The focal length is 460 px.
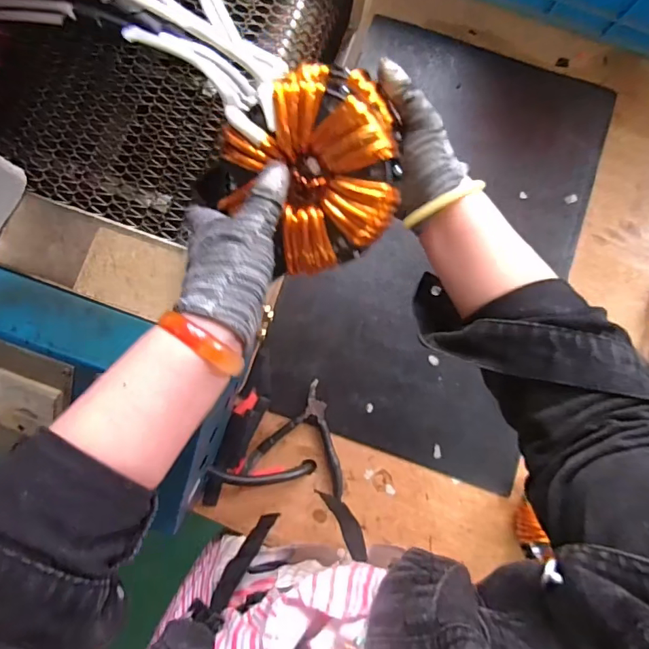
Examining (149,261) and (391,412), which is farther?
(391,412)

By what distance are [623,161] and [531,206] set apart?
14.5 cm

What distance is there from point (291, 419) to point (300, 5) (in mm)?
485

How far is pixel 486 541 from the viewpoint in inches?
25.12

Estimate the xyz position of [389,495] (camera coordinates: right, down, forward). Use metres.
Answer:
(0.079, 0.216, 0.631)

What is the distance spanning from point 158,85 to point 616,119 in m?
0.612

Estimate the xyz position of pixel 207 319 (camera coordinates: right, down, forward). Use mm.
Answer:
(-72, -4, 277)

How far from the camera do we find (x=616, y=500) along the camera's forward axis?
27.8 centimetres

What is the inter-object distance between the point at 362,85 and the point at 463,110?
14.35 inches

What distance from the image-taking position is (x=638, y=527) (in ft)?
0.852

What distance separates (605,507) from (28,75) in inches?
23.20

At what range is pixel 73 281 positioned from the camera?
39.0 cm

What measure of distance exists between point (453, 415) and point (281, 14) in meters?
0.513

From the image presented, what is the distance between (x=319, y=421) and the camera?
0.616m

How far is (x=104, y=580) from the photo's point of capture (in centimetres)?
27.4

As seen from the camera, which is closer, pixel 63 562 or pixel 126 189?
pixel 63 562

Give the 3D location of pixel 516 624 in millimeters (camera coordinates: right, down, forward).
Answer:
(95, 149, 258)

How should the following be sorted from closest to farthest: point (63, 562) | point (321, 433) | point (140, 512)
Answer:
1. point (63, 562)
2. point (140, 512)
3. point (321, 433)

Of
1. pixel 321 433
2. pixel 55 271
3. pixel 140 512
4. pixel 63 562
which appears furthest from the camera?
pixel 321 433

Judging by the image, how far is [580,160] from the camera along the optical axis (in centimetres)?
64.4

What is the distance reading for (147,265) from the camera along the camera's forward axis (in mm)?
392

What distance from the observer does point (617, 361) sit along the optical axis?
31.7cm

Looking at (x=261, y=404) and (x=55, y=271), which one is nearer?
(x=55, y=271)
